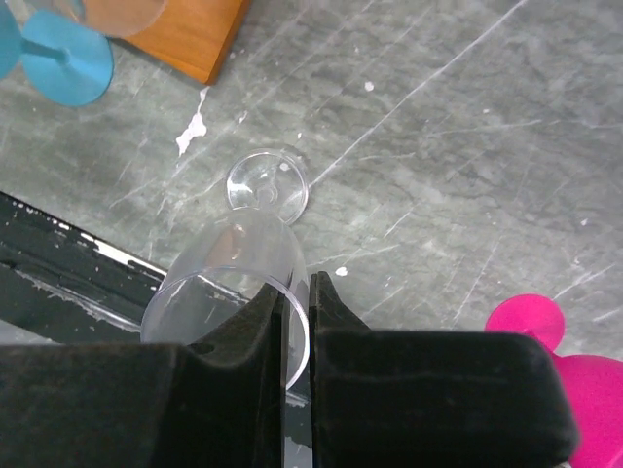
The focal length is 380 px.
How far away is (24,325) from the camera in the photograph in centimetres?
36.3

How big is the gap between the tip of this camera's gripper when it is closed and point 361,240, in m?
0.195

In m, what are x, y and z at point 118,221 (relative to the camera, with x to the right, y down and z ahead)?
(-0.179, -0.008, 0.340)

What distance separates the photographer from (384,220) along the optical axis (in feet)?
1.101

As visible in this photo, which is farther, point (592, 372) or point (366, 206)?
point (366, 206)

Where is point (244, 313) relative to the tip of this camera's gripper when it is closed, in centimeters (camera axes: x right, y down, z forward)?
(-1.6, 0.4, -5.1)

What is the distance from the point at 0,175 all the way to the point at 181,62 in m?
0.197

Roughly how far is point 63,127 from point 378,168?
268 millimetres

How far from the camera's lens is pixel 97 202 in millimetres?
336

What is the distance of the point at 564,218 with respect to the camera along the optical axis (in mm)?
333

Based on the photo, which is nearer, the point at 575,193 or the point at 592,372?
the point at 592,372

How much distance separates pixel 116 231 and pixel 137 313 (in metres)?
0.079

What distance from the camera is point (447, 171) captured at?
32.4 cm

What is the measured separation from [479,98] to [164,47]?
0.814 ft

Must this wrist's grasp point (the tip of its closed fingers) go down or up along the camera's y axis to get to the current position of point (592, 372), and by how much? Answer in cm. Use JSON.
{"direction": "down", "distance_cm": 7.6}

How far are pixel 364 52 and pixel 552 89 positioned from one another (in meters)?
0.155

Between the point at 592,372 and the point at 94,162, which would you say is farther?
the point at 94,162

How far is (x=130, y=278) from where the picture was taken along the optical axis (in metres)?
0.353

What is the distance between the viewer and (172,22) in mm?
279

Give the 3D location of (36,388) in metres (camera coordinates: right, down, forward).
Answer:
(-0.023, 0.013, 0.031)

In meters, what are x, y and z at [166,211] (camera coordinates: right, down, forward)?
(-0.134, -0.018, 0.337)

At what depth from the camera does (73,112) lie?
1.037 ft

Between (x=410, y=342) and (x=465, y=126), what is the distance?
1.039 ft

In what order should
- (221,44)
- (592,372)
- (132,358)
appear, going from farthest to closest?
(221,44) > (592,372) > (132,358)

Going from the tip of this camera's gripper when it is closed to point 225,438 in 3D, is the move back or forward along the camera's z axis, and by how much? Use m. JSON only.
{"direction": "back", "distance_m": 0.105}

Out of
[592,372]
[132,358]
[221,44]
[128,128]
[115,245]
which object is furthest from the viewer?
[115,245]

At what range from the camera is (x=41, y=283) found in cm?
35.1
